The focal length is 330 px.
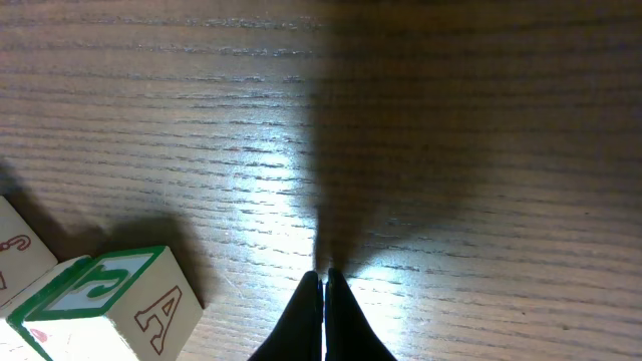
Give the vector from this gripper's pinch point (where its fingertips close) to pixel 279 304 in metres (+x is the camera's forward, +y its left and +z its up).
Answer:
(0.014, 0.013, -0.007)

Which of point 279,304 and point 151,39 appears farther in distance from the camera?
point 279,304

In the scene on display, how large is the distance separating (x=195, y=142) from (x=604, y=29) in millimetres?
94

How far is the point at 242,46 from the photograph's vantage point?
0.075m

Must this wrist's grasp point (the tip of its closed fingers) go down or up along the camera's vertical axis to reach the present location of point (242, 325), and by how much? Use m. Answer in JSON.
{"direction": "down", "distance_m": 0.018}

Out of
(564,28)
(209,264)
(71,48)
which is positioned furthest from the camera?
(209,264)

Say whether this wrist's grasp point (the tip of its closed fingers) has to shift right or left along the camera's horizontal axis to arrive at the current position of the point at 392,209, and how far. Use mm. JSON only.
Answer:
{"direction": "right", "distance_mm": 20}

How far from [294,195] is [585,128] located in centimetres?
6.9

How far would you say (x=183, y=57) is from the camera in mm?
79

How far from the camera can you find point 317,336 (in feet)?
0.235

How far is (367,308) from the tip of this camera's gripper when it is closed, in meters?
0.019

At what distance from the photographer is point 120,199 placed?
102 millimetres

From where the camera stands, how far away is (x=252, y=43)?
0.074 metres

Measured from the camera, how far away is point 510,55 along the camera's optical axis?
0.066 meters

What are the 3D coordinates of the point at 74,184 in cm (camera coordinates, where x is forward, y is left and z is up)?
(10.3, 7.7, -0.2)

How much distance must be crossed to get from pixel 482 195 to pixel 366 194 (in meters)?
0.028

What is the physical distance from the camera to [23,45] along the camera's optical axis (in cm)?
8.5

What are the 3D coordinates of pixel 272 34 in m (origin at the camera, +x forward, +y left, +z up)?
(0.073, 0.010, 0.032)

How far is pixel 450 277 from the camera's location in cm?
9.2

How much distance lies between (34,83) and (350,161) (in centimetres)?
9.0

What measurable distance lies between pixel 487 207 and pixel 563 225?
0.019m

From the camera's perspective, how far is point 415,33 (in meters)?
0.067

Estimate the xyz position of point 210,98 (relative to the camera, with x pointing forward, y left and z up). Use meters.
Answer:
(0.082, 0.027, 0.020)

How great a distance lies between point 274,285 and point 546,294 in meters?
0.079

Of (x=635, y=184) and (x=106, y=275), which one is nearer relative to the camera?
(x=635, y=184)

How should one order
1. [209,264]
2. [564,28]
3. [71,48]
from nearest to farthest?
[564,28], [71,48], [209,264]

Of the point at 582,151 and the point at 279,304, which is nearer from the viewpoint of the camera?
the point at 582,151
